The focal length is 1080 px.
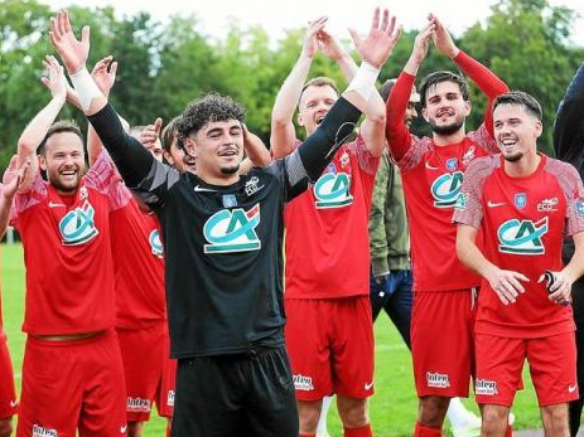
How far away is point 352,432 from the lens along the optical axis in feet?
23.5

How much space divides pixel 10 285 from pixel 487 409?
858 inches

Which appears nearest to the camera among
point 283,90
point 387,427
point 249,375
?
point 249,375

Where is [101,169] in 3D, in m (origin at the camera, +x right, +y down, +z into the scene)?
(-1.29, -0.33, 7.29)

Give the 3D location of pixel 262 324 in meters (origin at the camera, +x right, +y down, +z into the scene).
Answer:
(-0.15, 0.54, 5.52)

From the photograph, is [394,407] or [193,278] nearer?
[193,278]

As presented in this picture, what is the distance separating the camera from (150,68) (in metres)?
67.7

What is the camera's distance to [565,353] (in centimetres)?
660

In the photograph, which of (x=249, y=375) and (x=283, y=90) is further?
(x=283, y=90)

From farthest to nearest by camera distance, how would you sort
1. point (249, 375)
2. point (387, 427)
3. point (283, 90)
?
point (387, 427)
point (283, 90)
point (249, 375)

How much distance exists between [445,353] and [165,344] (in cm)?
199

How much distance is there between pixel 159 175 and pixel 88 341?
5.77ft

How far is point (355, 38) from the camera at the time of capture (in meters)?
6.63

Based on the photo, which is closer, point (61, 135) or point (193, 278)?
point (193, 278)

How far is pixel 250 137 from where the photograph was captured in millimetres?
6537

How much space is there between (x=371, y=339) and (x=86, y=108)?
8.97 ft

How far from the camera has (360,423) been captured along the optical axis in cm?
717

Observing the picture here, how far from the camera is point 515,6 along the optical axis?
2941 inches

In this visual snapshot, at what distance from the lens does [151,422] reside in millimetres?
11365

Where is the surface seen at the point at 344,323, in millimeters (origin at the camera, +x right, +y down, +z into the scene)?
(351, 693, 7111)

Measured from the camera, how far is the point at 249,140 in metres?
6.55

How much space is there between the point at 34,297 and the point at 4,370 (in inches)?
34.4

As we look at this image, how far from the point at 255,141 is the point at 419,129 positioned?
46.1 m
